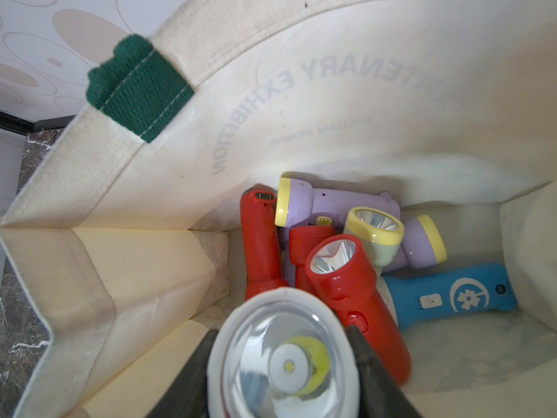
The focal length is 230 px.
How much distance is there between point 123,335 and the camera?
0.137 m

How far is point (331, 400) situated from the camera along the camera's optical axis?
0.065 meters

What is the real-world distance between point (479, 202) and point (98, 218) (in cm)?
31.8

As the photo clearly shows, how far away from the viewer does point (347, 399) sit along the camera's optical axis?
63mm

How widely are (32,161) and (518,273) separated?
825 mm

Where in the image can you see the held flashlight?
[284, 356]

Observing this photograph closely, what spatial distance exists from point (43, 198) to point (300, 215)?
0.556 ft

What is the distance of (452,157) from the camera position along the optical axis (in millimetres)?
180

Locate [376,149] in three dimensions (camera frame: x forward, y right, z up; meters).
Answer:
(0.191, 0.081, 0.046)

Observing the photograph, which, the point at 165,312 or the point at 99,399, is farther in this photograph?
the point at 165,312

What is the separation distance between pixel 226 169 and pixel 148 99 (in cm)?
8.6

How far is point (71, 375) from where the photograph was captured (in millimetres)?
112

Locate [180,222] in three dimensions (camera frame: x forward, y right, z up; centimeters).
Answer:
(21.8, -9.0, -1.2)

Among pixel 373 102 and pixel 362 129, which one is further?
pixel 362 129

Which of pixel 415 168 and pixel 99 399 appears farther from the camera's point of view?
pixel 415 168

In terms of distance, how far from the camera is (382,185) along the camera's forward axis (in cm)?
23.1

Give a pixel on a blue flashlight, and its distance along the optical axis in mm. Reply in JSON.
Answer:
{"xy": [456, 296], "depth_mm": 202}

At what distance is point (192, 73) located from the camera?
0.397 feet

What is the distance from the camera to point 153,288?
157mm
